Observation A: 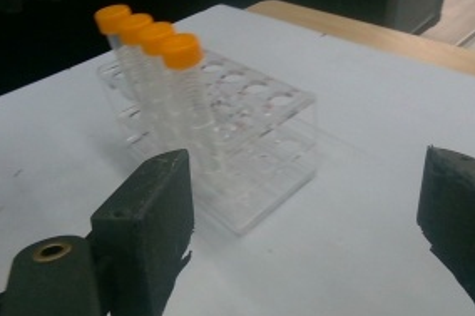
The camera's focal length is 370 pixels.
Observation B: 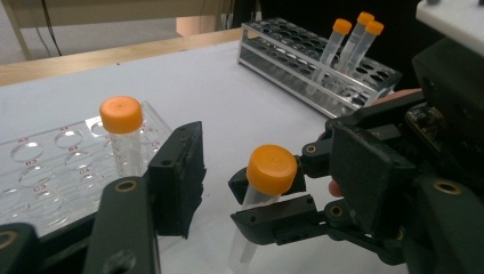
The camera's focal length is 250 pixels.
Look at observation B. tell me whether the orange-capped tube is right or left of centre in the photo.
Left.
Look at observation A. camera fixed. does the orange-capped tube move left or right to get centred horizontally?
Right.
